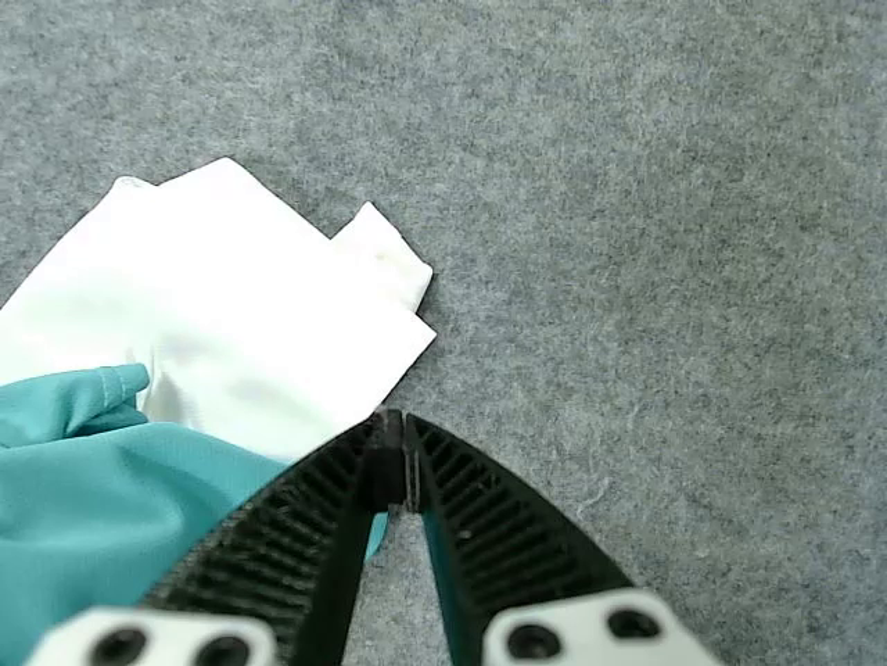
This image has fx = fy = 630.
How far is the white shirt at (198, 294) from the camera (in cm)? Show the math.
Actual size ≈ 14.2 cm
Endpoints: (47, 254), (420, 353)
Size in pixels = √((420 − 47)² + (353 − 254)²) = 386 px
Depth = focal length × actual size ÷ size in pixels = 630 × 14.2 ÷ 386 = 23.2 cm
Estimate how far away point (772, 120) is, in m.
0.244
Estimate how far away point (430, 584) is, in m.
0.249
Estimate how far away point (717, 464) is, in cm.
24.7
